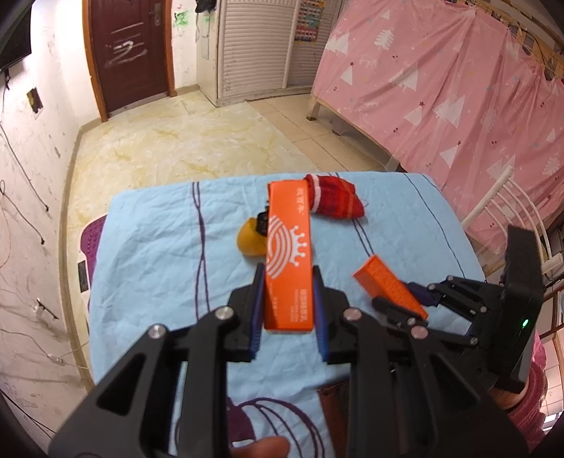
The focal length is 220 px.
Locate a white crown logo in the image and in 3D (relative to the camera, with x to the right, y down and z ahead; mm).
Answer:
(288,252), at (4, 12, 114)

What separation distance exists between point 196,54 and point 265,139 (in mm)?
1342

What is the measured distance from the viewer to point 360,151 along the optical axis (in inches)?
65.98

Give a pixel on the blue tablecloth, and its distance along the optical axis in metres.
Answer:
[158,252], 0.225 metres

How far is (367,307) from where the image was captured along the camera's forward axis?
225 millimetres

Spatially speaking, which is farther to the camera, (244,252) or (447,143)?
(447,143)

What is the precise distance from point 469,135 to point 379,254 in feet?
4.087

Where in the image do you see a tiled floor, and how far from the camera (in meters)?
[169, 144], 1.451 meters

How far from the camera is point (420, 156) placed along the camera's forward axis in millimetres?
1153

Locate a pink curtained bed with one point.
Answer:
(464,83)

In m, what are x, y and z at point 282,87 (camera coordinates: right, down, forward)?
(-0.008, -1.504, 2.016)

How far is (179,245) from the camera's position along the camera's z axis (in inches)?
9.27

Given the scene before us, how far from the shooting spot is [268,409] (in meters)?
0.154

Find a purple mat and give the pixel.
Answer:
(90, 241)

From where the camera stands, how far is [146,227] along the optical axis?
9.37 inches

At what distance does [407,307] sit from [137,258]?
290 mm

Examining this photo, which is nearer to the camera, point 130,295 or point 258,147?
point 130,295

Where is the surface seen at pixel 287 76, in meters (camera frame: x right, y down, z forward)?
(0.043, -1.577, 1.915)

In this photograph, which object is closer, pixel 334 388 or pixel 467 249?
pixel 334 388

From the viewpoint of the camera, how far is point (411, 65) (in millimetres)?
936

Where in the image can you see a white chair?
(507, 202)

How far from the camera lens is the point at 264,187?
300 mm

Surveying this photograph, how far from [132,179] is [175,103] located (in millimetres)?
1119
